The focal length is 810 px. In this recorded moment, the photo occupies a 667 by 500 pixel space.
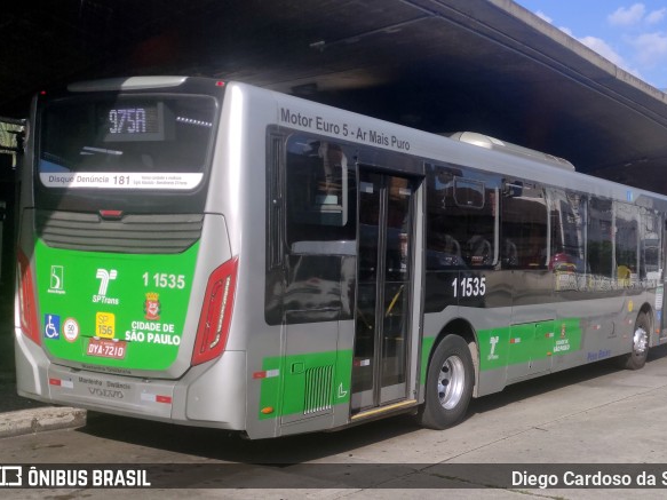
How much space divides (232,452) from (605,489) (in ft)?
11.3

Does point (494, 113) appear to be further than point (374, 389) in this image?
Yes

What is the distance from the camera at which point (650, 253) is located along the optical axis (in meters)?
14.9

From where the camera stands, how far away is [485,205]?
9.68 metres

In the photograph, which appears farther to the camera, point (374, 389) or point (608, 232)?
point (608, 232)

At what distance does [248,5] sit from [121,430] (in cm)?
507

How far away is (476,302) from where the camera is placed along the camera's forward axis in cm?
949

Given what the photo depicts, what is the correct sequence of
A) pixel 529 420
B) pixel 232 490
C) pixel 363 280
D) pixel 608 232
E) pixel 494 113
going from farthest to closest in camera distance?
pixel 494 113 > pixel 608 232 > pixel 529 420 > pixel 363 280 > pixel 232 490

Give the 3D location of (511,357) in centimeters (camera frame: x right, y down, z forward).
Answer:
(226, 136, 1026)

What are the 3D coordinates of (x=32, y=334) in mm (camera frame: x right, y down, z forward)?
(-2745, 773, 7463)

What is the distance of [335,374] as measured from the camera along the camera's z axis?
24.0 feet

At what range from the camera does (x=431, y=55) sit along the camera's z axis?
12.4 meters

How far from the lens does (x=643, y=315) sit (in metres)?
14.9

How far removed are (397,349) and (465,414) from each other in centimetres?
202

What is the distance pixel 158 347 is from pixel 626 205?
9773 mm

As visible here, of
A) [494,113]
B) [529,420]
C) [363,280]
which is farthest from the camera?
[494,113]

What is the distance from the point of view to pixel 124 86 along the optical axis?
23.3ft

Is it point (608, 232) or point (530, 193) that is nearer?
point (530, 193)

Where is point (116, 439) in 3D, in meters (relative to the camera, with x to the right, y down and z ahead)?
(-2.18, 1.91, 8.20)

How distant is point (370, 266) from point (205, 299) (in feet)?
6.34

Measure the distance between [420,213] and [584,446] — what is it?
296 centimetres

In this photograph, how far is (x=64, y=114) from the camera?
742cm

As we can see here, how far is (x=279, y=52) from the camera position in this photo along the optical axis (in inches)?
465
